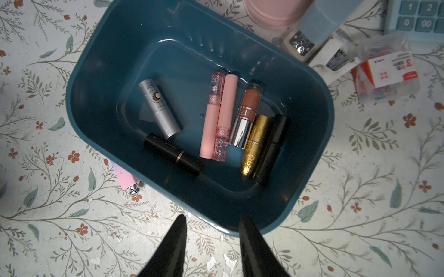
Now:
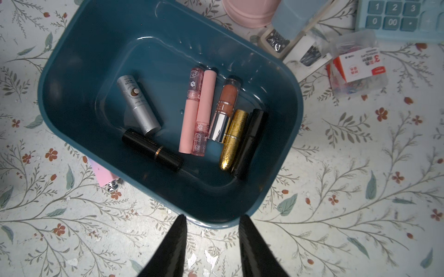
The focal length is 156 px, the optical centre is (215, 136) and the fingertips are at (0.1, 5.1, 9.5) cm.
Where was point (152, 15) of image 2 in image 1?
[173, 17]
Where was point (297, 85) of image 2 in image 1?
[328, 91]
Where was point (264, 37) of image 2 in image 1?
[288, 40]
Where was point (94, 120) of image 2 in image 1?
[115, 123]
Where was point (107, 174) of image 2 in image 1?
[129, 178]
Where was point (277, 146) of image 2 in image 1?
[303, 153]
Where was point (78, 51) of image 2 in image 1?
[101, 55]
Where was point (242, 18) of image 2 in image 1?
[264, 20]
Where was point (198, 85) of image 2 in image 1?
[219, 89]
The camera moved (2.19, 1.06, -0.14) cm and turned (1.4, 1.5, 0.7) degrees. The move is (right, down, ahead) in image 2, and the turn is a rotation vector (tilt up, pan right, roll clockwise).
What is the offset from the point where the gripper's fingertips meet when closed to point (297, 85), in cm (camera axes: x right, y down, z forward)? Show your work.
In image 1: (328, 91)
Lens distortion: small
With the camera's turn undone = (328, 91) rotated by (-1.4, -1.5, -0.7) degrees = (321, 95)
Disparity in x = 321 − 297 = 24 px
Pixels from centre = 321 − 215 = 106 px
Depth = (focal length × move right − pixels from centre × move ahead) ÷ disparity = (156 × 2.19 − 106 × (-0.14)) ÷ 24 = (341.64 − (-14.84)) ÷ 24 = 356.48 ÷ 24 = 14.9 cm
Right of the camera ≈ 7.9 cm
Down from the camera ≈ -4.6 cm
From the fingertips = (right, down, depth) − fingertips = (7.9, -4.6, 14.9) − (0.1, 5.1, 9.5) = (7.8, -9.7, 5.4) cm
Between the fingers? no
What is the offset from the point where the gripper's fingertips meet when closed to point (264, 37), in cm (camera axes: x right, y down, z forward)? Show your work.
In image 1: (288, 40)
Lens distortion: small
With the camera's turn undone = (288, 40) rotated by (-1.4, -1.5, -0.7) degrees = (281, 45)
Disparity in x = 281 − 264 = 17 px
Pixels from centre = 281 − 215 = 66 px
Depth = (focal length × move right − pixels from centre × move ahead) ÷ disparity = (156 × 2.19 − 66 × (-0.14)) ÷ 17 = (341.64 − (-9.24)) ÷ 17 = 350.88 ÷ 17 = 20.6 cm
Right of the camera ≈ 6.5 cm
Down from the camera ≈ -12.1 cm
From the fingertips = (right, down, depth) − fingertips = (6.5, -12.1, 20.6) − (0.1, 5.1, 9.5) = (6.4, -17.2, 11.1) cm
Between the fingers? no
